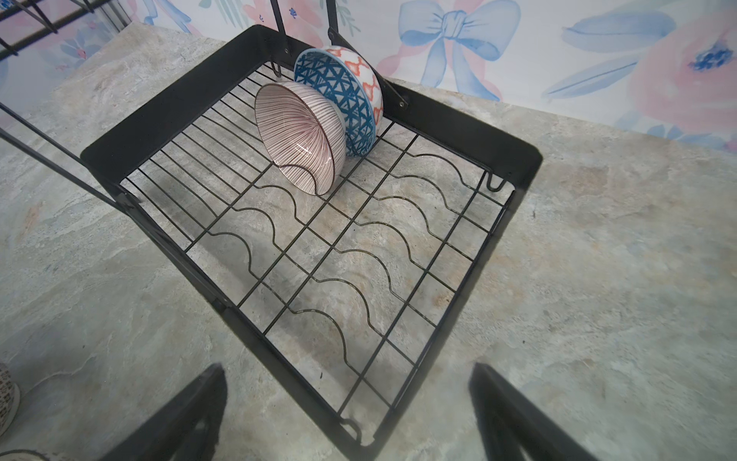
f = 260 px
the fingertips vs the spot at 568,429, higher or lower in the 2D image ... higher
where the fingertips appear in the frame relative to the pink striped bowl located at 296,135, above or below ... below
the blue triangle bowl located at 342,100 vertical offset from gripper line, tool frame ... 8.0cm up
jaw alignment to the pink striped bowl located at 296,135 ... 5.9cm to the left, then 4.3cm up
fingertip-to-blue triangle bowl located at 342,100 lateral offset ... 0.3cm to the left
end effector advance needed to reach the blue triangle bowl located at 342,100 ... 21.7cm
